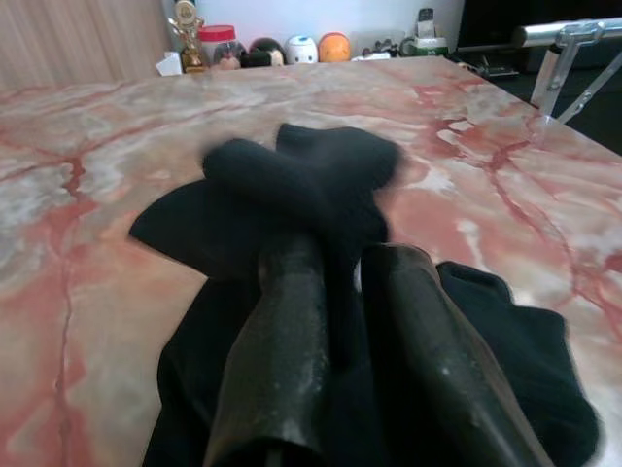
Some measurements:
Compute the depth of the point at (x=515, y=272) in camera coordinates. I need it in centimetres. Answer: 22.2 cm.
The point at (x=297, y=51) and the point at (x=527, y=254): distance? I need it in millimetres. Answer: Somewhere around 1258 mm.
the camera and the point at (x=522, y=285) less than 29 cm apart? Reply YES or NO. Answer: YES
